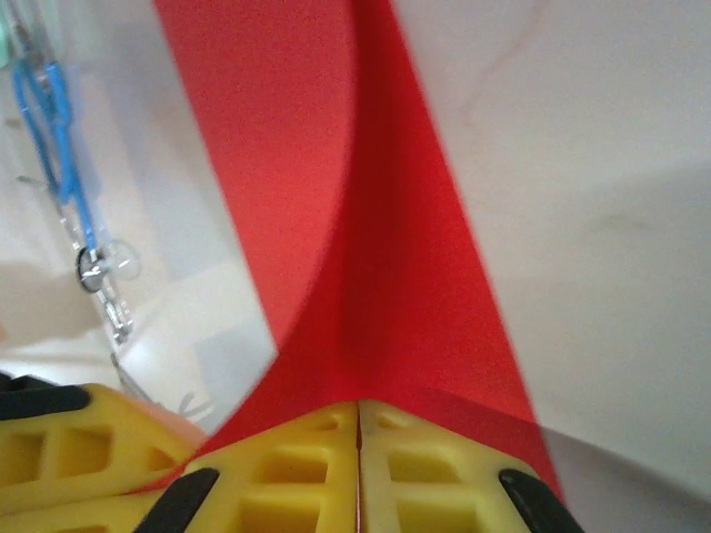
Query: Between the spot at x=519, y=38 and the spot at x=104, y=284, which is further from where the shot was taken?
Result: The spot at x=104, y=284.
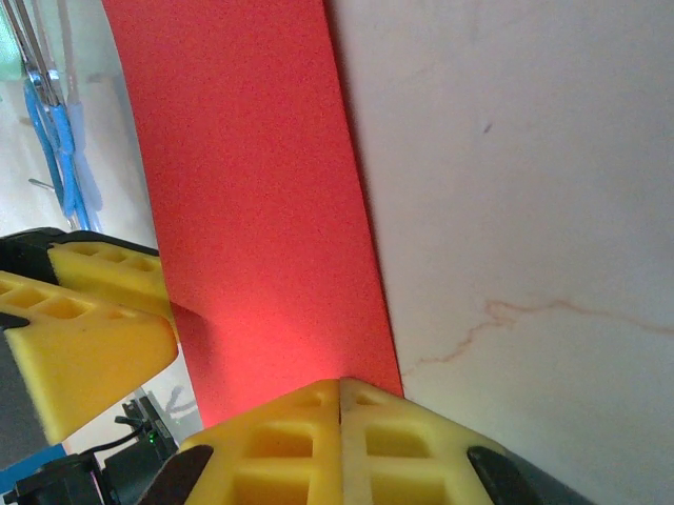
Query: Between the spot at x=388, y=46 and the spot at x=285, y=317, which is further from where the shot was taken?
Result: The spot at x=285, y=317.
